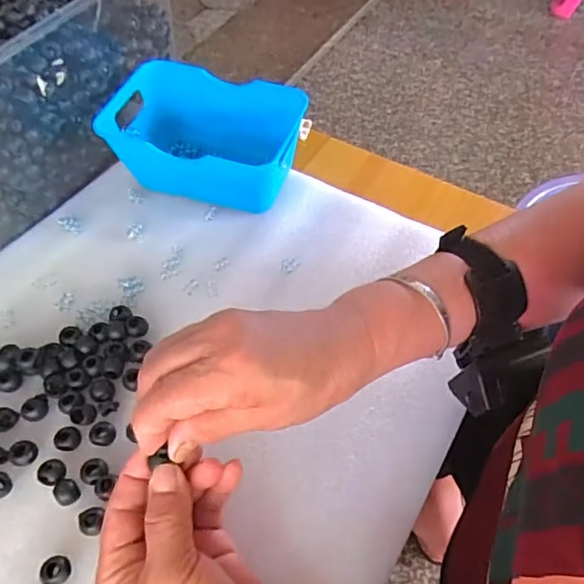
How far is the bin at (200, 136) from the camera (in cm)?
46.7
